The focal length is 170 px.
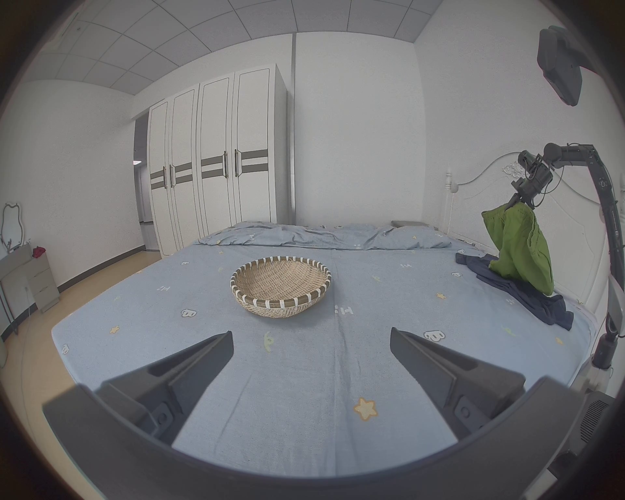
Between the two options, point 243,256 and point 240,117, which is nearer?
point 243,256

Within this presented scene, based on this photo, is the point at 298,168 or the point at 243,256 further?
the point at 298,168

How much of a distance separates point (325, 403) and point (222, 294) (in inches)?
16.27

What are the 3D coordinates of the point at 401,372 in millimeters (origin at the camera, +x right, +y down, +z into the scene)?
(159, 217, 238)

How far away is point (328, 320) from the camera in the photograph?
0.380 metres

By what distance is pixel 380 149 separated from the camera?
1.638 metres

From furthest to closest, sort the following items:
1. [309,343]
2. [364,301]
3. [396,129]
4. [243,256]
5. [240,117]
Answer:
[396,129], [240,117], [243,256], [364,301], [309,343]

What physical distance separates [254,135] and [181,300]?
1377 mm

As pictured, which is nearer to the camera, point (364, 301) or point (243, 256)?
point (364, 301)

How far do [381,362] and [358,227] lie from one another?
93.0 cm

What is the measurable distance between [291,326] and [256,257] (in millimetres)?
477

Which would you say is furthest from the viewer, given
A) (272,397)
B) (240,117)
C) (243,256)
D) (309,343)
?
(240,117)

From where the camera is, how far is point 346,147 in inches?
65.65

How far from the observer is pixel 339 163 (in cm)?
172.7

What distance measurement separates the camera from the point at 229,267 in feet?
2.188

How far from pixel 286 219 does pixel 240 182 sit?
2.076 ft

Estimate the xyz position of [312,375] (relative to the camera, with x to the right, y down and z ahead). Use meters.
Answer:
(0.001, 0.213, 0.247)

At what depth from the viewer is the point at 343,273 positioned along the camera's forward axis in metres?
0.616

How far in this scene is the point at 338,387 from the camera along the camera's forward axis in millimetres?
223

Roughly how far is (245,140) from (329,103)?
1064 millimetres

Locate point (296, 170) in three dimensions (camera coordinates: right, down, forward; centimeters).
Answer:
(-17.3, -88.8, 177.7)

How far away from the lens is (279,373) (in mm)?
248

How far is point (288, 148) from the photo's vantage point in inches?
65.83
